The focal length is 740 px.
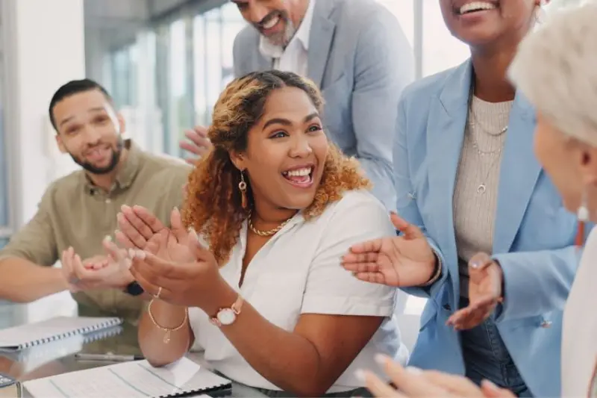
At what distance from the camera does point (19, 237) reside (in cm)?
287

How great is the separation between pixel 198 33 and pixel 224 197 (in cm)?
456

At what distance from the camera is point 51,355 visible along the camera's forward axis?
75.4 inches

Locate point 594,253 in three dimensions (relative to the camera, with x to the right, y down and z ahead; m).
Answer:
(0.56, 0.10, 1.39)

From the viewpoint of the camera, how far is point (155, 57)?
6762mm

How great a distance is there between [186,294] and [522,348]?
2.41ft

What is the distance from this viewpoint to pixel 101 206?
9.34 feet

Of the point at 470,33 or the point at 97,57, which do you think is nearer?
the point at 470,33

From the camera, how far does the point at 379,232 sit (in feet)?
6.19

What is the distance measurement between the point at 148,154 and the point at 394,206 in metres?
1.03

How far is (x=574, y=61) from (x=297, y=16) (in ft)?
5.54

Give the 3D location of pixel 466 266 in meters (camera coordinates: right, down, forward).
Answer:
(0.39, 0.16, 1.74)

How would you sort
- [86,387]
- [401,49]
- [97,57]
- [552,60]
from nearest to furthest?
[552,60], [86,387], [401,49], [97,57]

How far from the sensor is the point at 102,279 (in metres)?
2.17

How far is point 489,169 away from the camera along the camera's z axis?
172 cm

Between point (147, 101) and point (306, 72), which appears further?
point (147, 101)

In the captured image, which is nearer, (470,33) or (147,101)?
(470,33)

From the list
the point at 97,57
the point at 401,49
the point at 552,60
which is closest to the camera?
the point at 552,60

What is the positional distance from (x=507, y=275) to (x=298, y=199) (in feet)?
2.02

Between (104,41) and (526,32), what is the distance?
510cm

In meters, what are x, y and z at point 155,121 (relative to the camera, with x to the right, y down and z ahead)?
(-1.29, -0.70, 6.68)

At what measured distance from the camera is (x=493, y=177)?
170cm

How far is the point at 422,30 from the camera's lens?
4.21 meters
